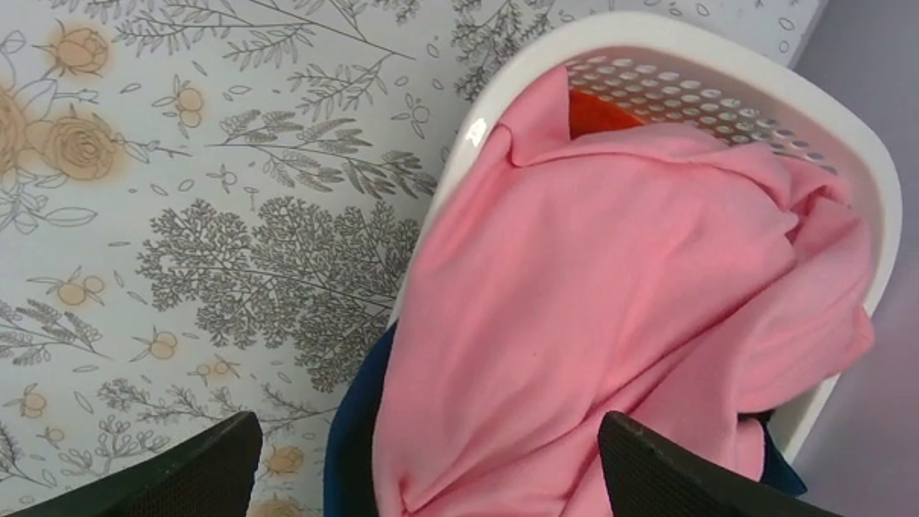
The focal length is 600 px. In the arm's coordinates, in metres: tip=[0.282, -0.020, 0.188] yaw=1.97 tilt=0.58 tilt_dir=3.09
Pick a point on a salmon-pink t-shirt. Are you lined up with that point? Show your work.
Salmon-pink t-shirt: pixel (615, 324)
Spot straight below the gripper: (338, 267)
Offset right in the picture ≈ 0.084 m
Offset up in the picture ≈ 0.001 m
Picture right, in the arm's axes = (cos(yaw), sin(yaw)) = (cos(1.97), sin(1.97)) = (-0.389, 0.921)
Picture up, in the arm's axes = (-sin(yaw), cos(yaw)) = (-0.921, -0.389)
Move = offset right × picture right + offset up × picture up = 0.084 × (-0.389, 0.921) + 0.001 × (-0.921, -0.389) = (-0.034, 0.077) m
Goal = tip + move = (0.282, -0.020) + (-0.034, 0.077) = (0.248, 0.057) m
Distance to move = √((-0.034)² + 0.077²) = 0.084 m
Lined up (within 0.02 m)? 0.084 ≥ 0.02, so no
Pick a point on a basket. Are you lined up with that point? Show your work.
Basket: pixel (705, 75)
Spot straight below the gripper: (338, 267)
Offset right in the picture ≈ 0.144 m
Offset up in the picture ≈ 0.088 m
Picture right, in the arm's axes = (cos(yaw), sin(yaw)) = (cos(1.97), sin(1.97)) = (-0.389, 0.921)
Picture up, in the arm's axes = (-sin(yaw), cos(yaw)) = (-0.921, -0.389)
Move = offset right × picture right + offset up × picture up = 0.144 × (-0.389, 0.921) + 0.088 × (-0.921, -0.389) = (-0.137, 0.098) m
Goal = tip + move = (0.282, -0.020) + (-0.137, 0.098) = (0.145, 0.078) m
Distance to move = √((-0.137)² + 0.098²) = 0.168 m
Lined up (within 0.02 m)? 0.168 ≥ 0.02, so no
